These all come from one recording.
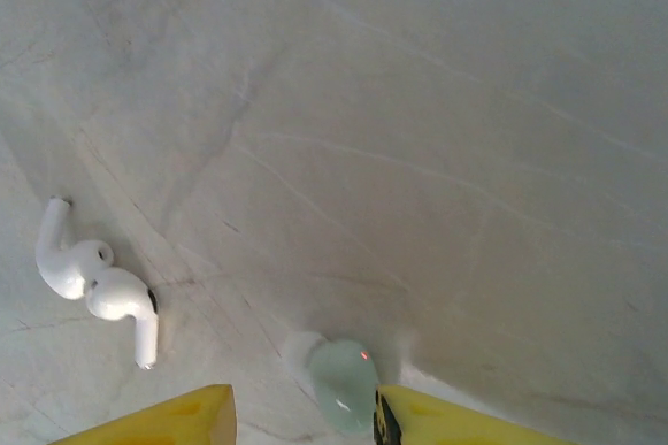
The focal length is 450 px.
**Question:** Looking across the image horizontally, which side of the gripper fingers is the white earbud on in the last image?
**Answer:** left

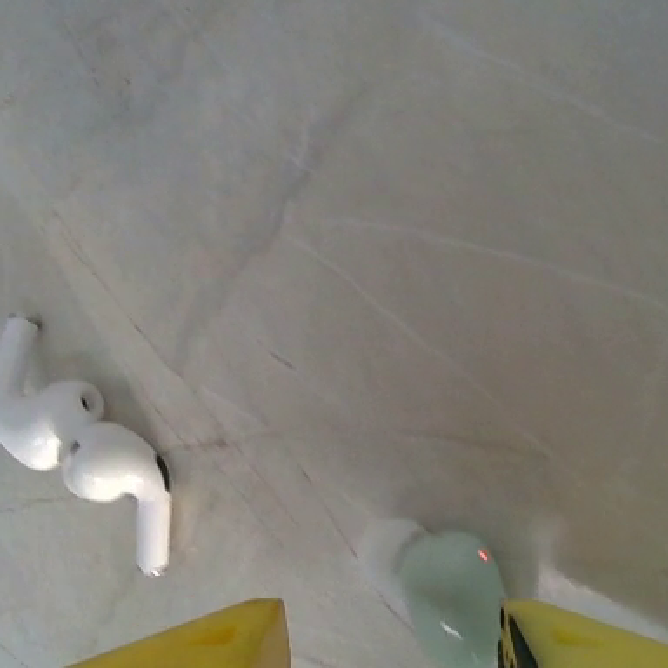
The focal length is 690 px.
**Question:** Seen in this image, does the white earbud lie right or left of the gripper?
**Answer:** left

